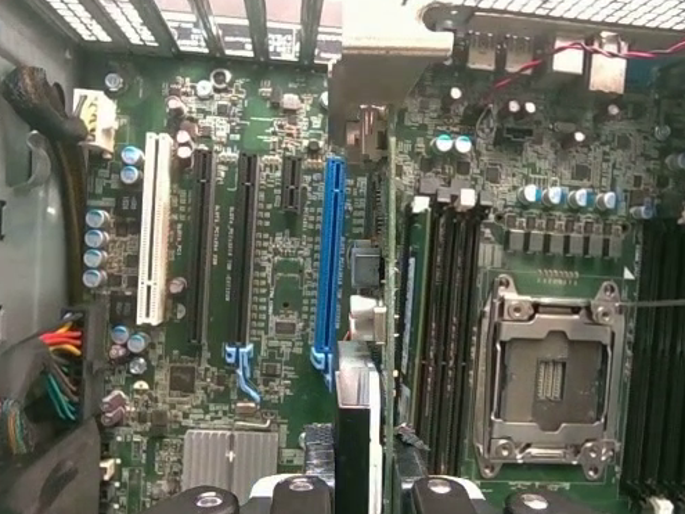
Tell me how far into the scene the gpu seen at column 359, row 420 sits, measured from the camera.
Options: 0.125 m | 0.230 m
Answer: 0.125 m
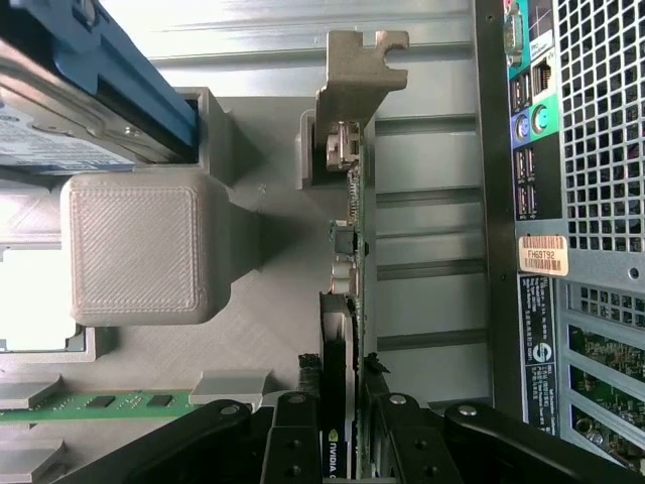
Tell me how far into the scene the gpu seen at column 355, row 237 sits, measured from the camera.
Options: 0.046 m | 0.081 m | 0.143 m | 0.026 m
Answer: 0.143 m
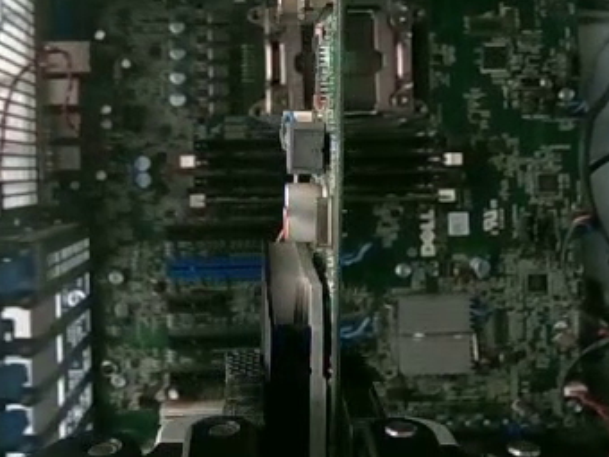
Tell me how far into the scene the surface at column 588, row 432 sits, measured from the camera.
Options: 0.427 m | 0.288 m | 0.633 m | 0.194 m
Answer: 0.427 m
